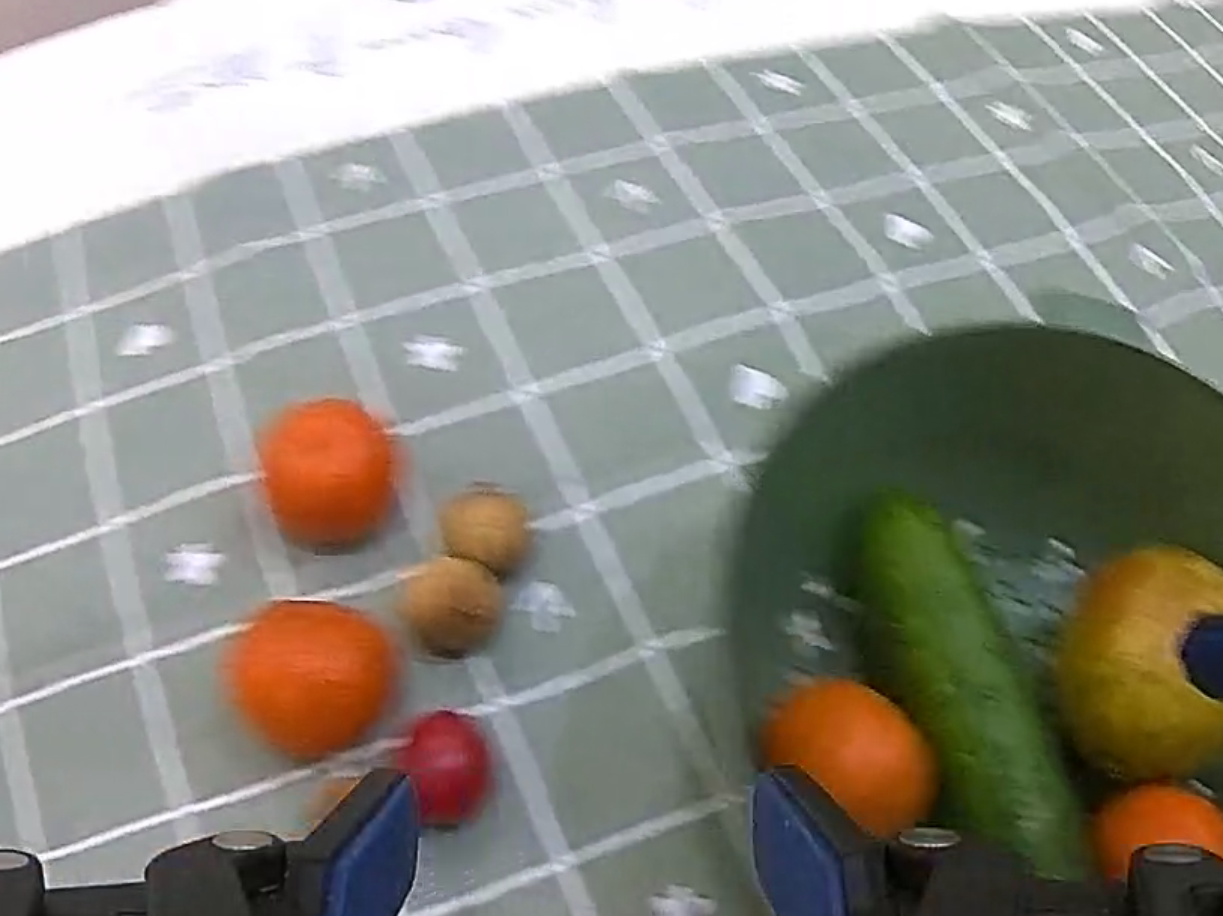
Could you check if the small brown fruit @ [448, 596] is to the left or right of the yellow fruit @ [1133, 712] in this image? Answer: left
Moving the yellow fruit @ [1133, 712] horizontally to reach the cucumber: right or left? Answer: left
